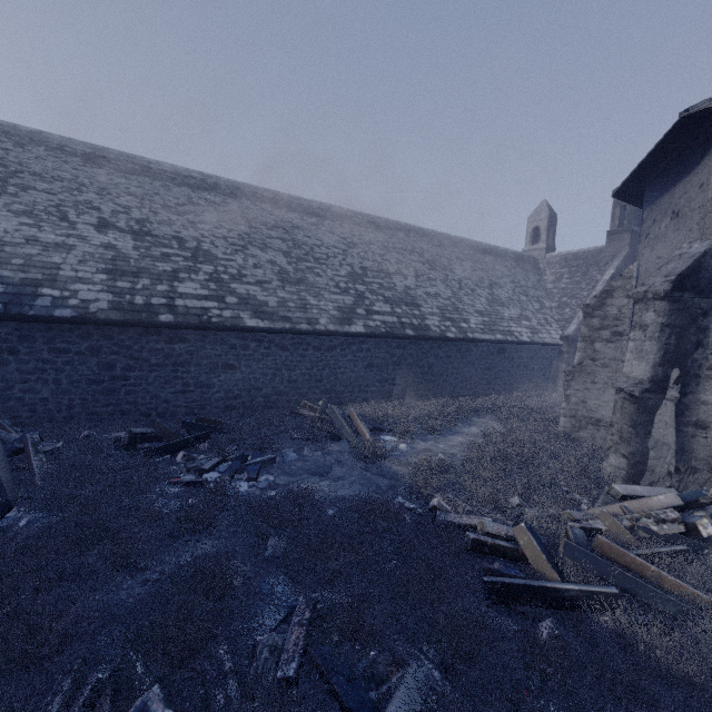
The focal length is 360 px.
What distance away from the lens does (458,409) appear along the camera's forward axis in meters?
12.9

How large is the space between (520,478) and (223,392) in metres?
7.75

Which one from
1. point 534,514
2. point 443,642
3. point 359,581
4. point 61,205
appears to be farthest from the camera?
point 61,205

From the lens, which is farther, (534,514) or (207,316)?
(207,316)

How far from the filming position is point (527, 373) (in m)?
17.1

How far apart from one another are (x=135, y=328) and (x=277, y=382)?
3.98 metres

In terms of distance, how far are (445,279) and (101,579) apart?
16.5 m

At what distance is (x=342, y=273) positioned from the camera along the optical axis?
1415 cm

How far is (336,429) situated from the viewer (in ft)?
32.4

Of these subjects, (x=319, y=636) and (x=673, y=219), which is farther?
(x=673, y=219)

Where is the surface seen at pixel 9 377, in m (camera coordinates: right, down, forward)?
(-7.57, 0.47, 7.78)

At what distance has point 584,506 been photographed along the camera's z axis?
6305 mm

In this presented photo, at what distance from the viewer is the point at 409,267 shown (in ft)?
55.4

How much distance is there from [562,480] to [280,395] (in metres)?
7.60

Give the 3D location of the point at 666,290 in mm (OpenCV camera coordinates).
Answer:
(5541, -1160, 6344)

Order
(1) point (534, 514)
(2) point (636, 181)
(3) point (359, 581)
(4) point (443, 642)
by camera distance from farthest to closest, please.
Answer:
(2) point (636, 181)
(1) point (534, 514)
(3) point (359, 581)
(4) point (443, 642)

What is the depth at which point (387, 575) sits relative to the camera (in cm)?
391

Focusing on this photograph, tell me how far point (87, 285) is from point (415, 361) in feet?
33.6

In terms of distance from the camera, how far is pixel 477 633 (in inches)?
128

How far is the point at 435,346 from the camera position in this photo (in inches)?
549

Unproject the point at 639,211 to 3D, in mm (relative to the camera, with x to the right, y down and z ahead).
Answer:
(16950, -8625, 21312)

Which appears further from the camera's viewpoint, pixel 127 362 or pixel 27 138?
pixel 27 138

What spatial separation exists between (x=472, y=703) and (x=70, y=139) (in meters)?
18.2
